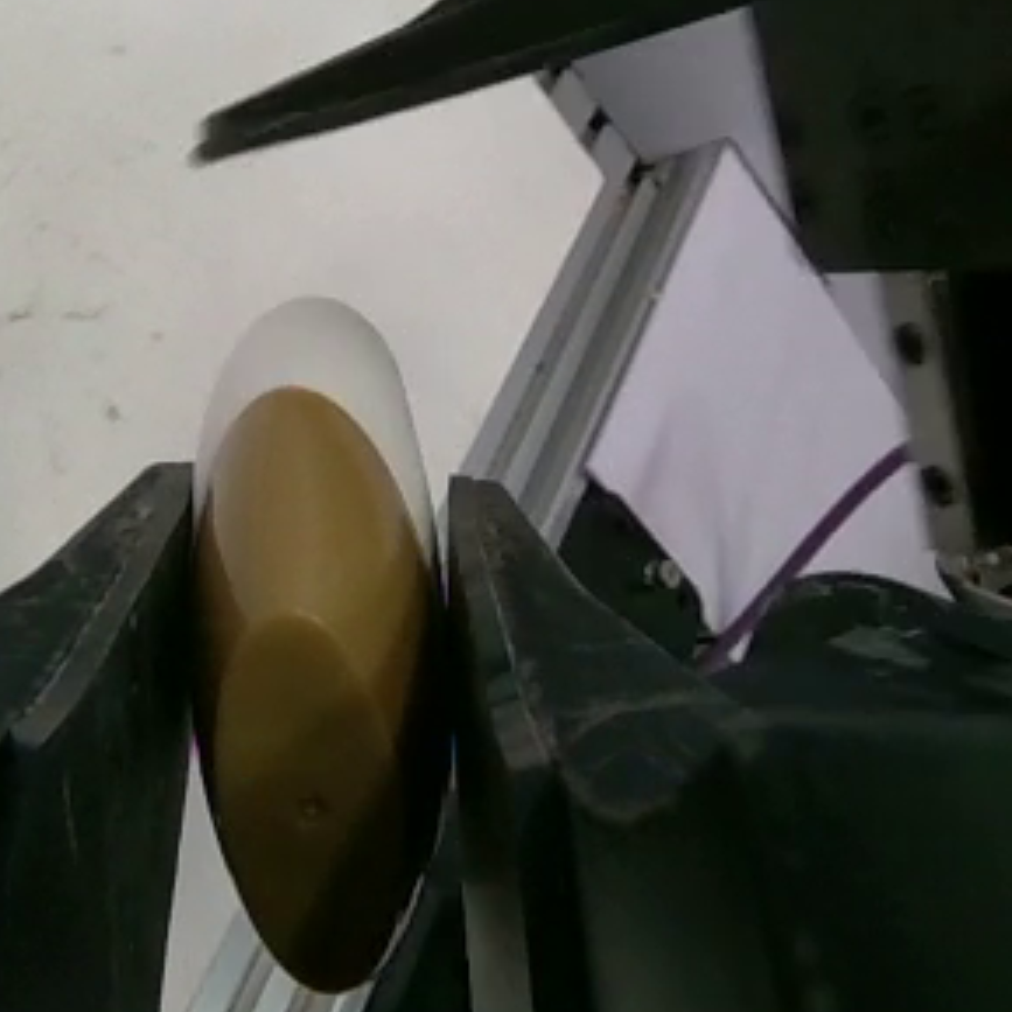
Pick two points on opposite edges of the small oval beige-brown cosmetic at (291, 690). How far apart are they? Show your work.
True span ≈ 1.5 cm
Edges: (196, 696), (427, 682)
Apparent span = √((427 − 196)² + (696 − 682)²) = 231 px
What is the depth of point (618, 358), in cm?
50.6
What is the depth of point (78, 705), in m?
0.083
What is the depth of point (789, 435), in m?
0.585
